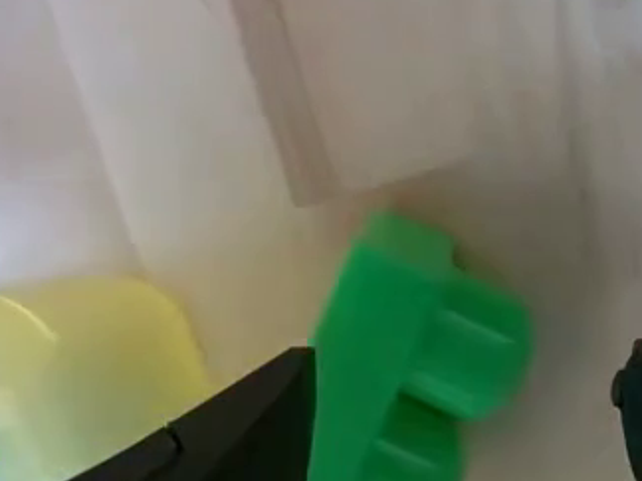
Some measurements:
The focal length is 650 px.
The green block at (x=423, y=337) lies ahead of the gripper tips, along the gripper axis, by 1 cm.
